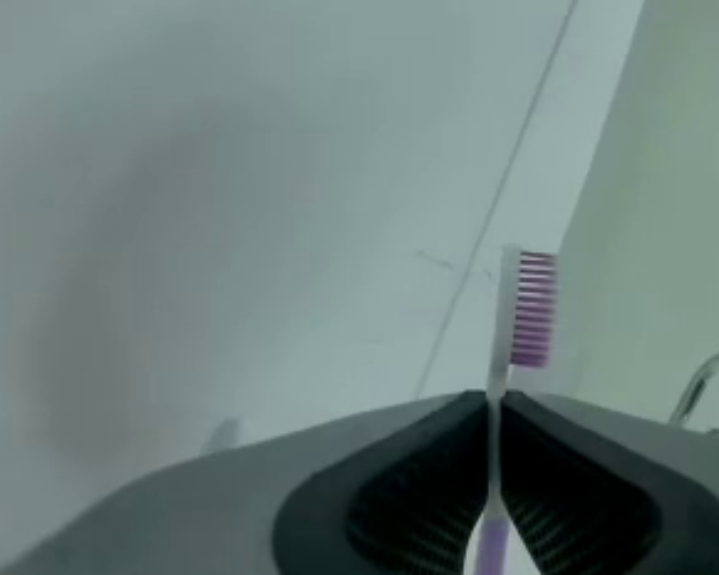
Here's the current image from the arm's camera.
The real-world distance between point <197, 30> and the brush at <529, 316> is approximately three hundred sixty-one millimetres.
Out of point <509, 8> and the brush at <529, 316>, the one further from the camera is point <509, 8>.
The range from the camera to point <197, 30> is two hundred ninety-six millimetres.
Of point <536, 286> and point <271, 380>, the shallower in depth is point <536, 286>.
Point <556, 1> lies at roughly three hundred millimetres from the camera.
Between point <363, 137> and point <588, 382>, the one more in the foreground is point <363, 137>.
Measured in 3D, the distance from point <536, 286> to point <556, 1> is four hundred three millimetres.
